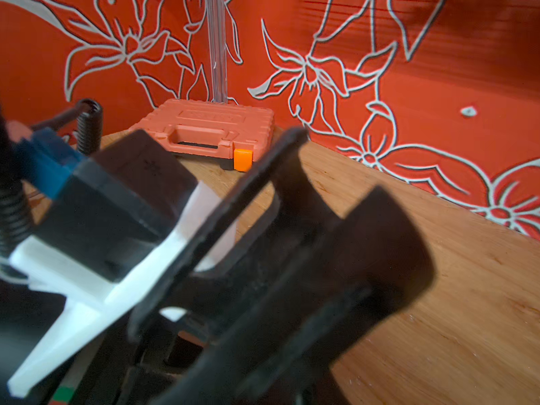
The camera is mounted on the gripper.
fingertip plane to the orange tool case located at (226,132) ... 38.2 centimetres.
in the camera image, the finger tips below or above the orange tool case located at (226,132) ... Below.
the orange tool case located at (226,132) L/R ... Left.
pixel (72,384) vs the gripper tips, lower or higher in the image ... Lower.
